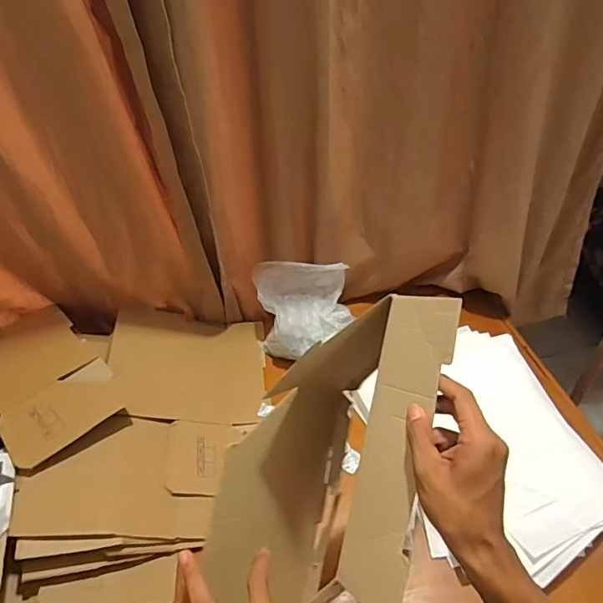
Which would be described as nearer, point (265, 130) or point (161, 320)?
point (265, 130)

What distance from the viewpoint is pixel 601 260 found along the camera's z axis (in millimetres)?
2022

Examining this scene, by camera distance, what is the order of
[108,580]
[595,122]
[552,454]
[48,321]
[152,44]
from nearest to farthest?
[152,44] < [108,580] < [552,454] < [595,122] < [48,321]

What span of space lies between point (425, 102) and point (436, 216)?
25.4cm

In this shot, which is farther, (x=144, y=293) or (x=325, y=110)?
(x=144, y=293)

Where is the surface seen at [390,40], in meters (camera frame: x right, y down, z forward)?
(0.135, -0.396, 0.739)

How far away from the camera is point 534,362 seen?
3.236 ft

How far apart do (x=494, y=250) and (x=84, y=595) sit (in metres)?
0.93

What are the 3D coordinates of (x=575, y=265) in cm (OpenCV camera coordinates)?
(62.0, -8.2, 110.3)

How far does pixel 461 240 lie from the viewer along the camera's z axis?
3.383 ft

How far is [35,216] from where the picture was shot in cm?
82.7

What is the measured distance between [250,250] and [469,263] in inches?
18.57

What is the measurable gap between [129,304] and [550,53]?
0.87 meters

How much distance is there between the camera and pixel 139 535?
0.73m

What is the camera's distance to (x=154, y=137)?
75.5cm

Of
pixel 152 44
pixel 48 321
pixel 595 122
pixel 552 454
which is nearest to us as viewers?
pixel 152 44

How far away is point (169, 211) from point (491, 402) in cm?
70.2

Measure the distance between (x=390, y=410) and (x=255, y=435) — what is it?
5.36 inches

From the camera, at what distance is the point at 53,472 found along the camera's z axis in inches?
29.70

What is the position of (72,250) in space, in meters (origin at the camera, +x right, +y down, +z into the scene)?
(-0.423, -0.093, 0.897)

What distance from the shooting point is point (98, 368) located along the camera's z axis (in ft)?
2.85

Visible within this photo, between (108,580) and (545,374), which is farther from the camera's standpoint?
(545,374)

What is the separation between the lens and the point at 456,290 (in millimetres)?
1100
